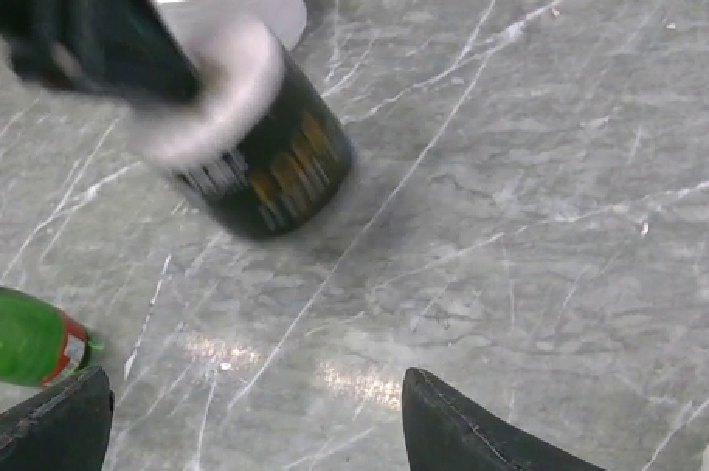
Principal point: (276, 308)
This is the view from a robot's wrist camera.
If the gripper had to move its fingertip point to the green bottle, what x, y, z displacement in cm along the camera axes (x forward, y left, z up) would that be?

[27.7, 18.6, 0.0]

